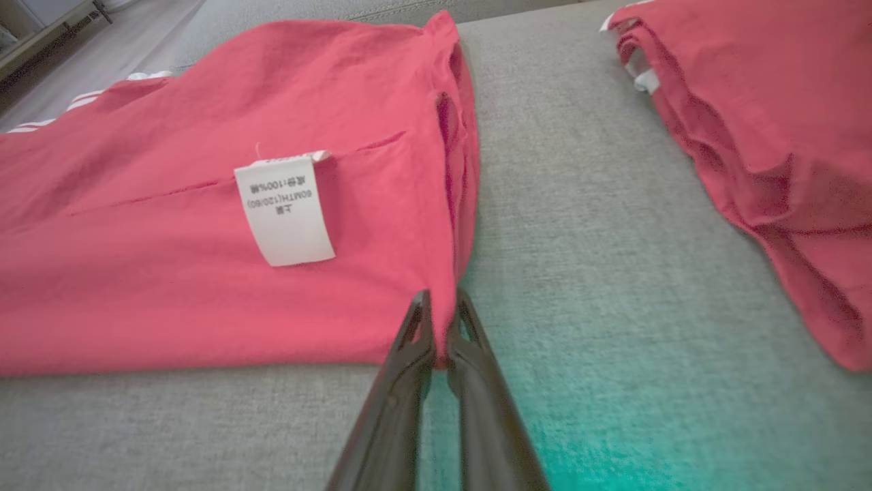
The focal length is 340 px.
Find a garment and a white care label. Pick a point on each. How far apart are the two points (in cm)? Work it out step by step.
Garment: pixel (144, 288), depth: about 12.1 cm
White care label: pixel (276, 181), depth: about 10.7 cm
Gap in the image plane: about 6.7 cm
Depth gap = 12.1 - 10.7 = 1.4 cm
Straight-line distance = sqrt(gap in the image plane^2 + depth gap^2) = sqrt(6.7^2 + 1.4^2) = 6.8 cm
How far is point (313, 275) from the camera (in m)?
0.114
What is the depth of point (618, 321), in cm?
9.7
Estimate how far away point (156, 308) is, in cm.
11.6
